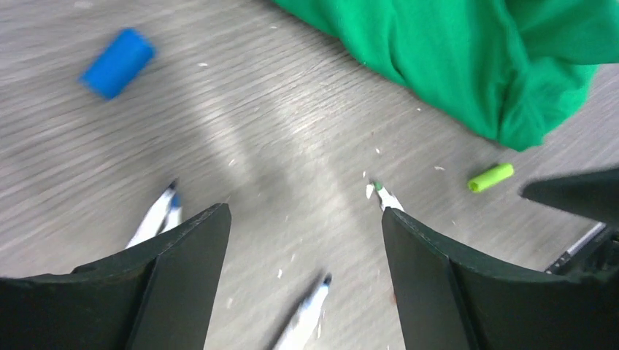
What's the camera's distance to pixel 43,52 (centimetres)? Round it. Around 14 centimetres.
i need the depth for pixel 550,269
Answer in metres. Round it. 0.33 metres or so.
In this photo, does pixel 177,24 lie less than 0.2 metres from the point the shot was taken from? Yes
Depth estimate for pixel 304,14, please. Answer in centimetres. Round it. Approximately 16 centimetres.
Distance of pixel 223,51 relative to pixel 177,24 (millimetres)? Best guess: 24 millimetres.
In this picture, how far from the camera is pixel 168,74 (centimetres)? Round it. I'd say 16 centimetres.
